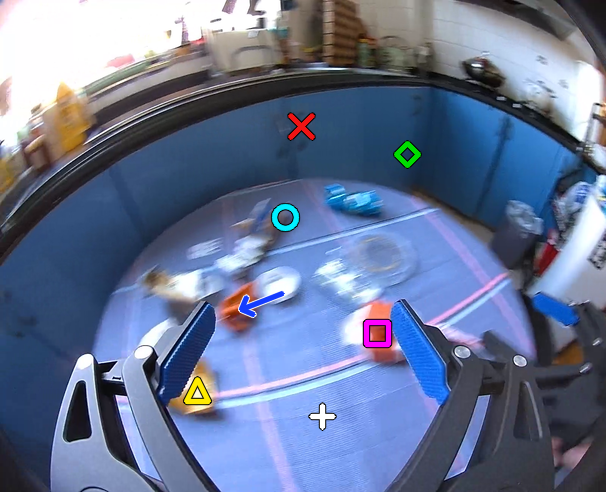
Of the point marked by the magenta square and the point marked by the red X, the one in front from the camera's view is the point marked by the magenta square.
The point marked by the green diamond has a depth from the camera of 104.9 cm.
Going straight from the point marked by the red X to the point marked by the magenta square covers 48.9 cm.
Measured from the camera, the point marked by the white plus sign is 16.5 cm away.
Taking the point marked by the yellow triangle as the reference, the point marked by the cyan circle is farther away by 18.2 cm.
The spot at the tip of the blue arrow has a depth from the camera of 23.3 cm.
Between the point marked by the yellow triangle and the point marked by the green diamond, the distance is 123.6 cm.
